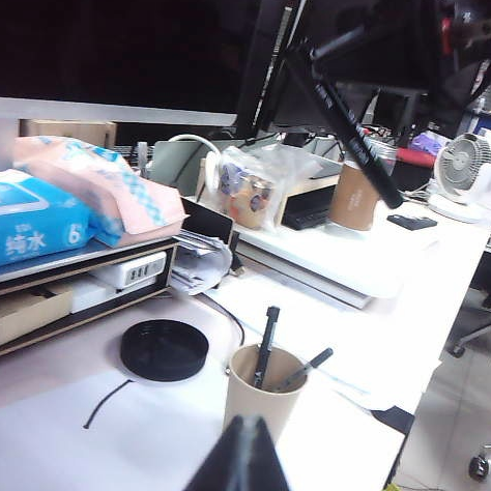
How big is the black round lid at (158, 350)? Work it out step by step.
Physical span ≈ 9.8 cm
Endpoints: (120, 350), (207, 350)
Span in the image = 207 − 120 = 87 px
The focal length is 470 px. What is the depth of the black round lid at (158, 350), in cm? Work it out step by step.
Depth = focal length × physical span / span in the image = 470 × 9.8 / 87 = 52.9 cm
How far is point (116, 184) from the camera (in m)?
0.519
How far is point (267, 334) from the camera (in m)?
0.449
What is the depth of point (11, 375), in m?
0.465
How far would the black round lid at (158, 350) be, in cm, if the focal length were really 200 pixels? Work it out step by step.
Depth = focal length × physical span / span in the image = 200 × 9.8 / 87 = 22.5 cm
